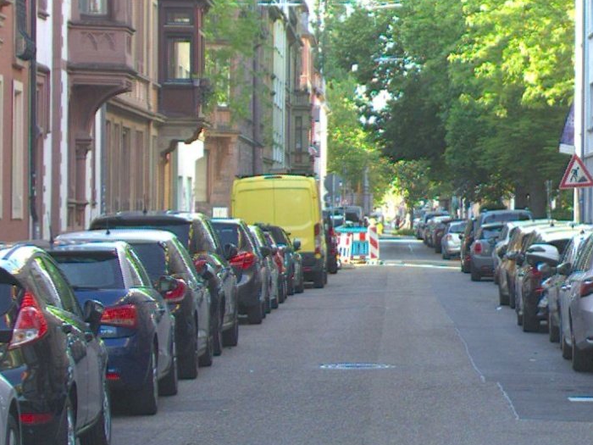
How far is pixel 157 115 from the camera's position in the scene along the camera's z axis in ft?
225

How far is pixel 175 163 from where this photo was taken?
242 feet

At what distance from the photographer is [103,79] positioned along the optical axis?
5554 cm

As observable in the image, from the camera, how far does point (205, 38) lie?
77550 mm

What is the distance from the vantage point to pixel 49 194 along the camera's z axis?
4907 cm

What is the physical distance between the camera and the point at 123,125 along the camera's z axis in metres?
61.8

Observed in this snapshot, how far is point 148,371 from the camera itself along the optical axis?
22.4 metres
